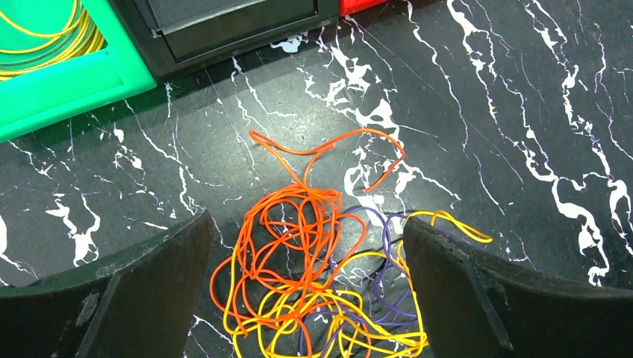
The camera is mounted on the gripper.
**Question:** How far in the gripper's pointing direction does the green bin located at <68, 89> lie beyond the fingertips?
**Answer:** 6.8 centimeters

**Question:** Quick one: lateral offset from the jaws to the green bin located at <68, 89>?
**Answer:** 13.0 centimeters to the left

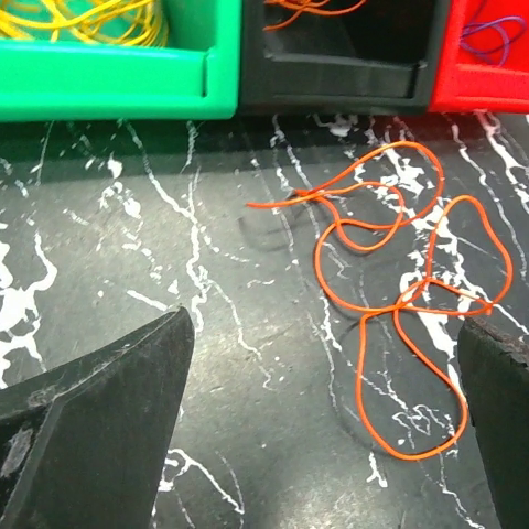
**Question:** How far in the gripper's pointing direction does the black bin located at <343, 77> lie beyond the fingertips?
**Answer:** 15.4 centimeters

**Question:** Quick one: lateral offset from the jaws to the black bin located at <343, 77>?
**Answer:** 1.0 centimeters to the right

